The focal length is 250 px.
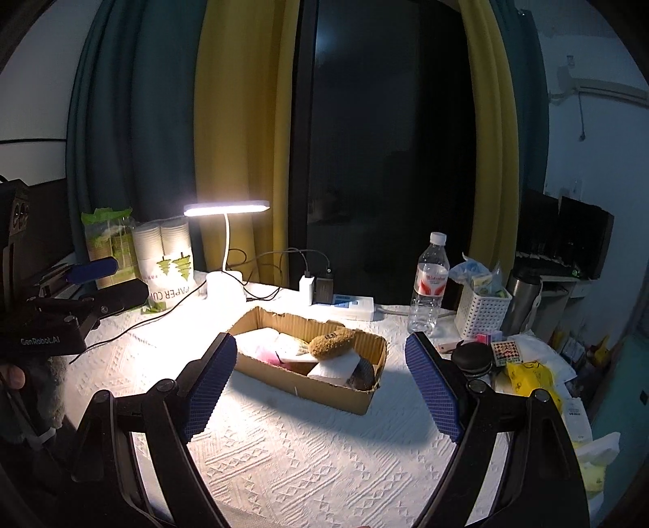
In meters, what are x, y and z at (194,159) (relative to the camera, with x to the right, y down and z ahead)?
(-0.371, -0.313, 0.623)

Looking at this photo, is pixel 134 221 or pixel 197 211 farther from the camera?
pixel 134 221

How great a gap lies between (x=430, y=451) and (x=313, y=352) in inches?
9.04

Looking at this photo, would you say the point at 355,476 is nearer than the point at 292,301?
Yes

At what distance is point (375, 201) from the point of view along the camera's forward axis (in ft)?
3.048

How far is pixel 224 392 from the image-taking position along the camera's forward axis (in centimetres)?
35.0

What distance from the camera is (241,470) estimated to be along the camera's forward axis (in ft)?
0.742

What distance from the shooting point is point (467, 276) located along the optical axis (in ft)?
1.645

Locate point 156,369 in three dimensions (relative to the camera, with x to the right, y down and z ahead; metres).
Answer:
(-0.303, 0.193, 0.361)

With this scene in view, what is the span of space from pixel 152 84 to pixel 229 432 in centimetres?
90.6

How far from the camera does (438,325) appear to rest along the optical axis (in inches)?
21.25

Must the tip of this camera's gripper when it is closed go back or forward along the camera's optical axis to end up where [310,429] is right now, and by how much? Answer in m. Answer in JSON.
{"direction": "forward", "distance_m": 0.173}

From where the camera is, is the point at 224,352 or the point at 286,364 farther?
the point at 286,364

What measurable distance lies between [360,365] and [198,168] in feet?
2.175

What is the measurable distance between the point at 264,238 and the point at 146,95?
633mm

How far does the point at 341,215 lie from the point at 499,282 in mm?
635

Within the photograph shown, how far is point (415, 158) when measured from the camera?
87.2 centimetres

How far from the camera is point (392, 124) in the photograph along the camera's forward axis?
0.826m

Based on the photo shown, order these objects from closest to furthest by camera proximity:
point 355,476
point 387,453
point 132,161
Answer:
point 355,476 < point 387,453 < point 132,161

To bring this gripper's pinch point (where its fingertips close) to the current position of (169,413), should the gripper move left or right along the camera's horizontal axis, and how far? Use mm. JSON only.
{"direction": "left", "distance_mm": 50}

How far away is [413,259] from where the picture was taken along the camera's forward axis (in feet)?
3.297

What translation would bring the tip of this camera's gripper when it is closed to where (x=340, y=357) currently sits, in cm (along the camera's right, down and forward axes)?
(2.7, 9.6, 21.5)

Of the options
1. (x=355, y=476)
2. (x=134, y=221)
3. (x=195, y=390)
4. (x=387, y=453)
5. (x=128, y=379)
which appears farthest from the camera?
(x=134, y=221)

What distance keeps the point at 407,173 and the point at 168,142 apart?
33.92 inches

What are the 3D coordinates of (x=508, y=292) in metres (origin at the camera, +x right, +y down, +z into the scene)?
(0.437, 0.062, 0.461)

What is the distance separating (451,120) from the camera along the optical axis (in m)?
0.813

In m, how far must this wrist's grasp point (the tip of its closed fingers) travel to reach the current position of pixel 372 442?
0.267
